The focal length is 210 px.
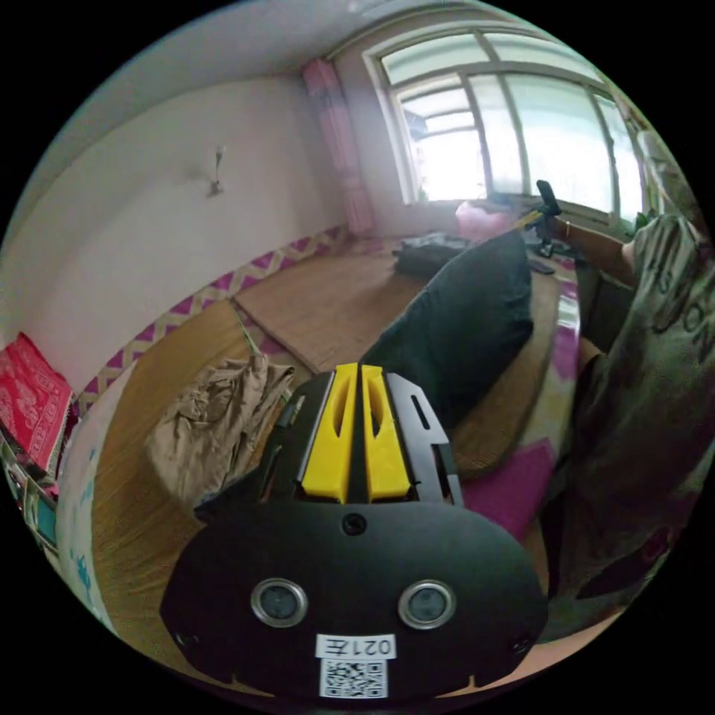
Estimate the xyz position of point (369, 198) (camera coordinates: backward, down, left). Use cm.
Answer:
(-184.1, -175.9, -7.6)

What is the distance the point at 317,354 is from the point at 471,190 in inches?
84.42

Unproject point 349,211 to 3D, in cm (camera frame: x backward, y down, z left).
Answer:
(-193.4, -165.2, 13.3)

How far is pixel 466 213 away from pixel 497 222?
239 millimetres

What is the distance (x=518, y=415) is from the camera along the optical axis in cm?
37.1

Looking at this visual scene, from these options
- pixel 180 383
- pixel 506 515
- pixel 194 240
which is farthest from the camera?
pixel 194 240

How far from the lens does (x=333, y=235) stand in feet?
7.143

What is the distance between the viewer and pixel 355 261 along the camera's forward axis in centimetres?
149.3

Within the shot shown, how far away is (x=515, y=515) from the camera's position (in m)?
0.238

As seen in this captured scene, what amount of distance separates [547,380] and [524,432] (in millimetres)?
188

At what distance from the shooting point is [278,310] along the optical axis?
106.7 centimetres

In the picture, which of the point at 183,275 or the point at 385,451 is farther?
the point at 183,275

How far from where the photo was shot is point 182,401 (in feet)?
1.718

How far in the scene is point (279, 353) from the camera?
0.752 meters

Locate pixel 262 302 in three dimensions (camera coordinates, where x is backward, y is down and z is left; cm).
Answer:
(-124.9, -39.7, 64.5)

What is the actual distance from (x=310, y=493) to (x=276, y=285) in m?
1.687

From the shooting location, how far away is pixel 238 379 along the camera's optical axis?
0.548 meters

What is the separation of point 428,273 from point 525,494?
0.977 meters

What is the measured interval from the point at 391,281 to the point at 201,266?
5.654 feet

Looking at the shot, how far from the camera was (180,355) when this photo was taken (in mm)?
971

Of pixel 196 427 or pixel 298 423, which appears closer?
pixel 298 423

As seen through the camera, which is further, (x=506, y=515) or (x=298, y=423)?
(x=506, y=515)

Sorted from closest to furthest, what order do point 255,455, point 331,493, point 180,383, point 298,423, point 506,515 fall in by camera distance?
point 331,493 < point 298,423 < point 506,515 < point 255,455 < point 180,383
